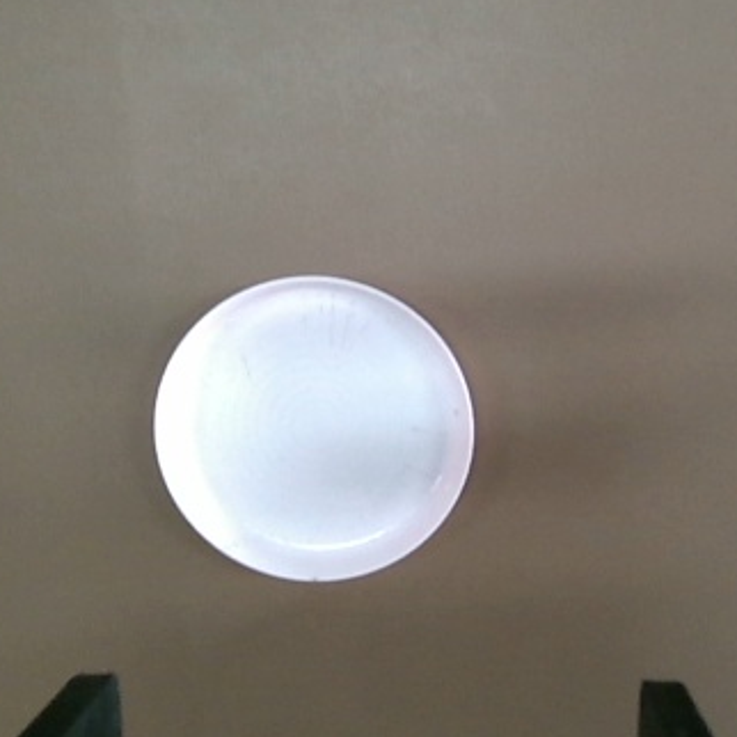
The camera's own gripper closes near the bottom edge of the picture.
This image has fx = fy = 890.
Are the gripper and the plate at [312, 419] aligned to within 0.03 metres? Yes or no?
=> No.
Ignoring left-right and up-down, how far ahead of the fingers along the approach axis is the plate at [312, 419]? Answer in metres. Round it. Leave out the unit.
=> 0.37
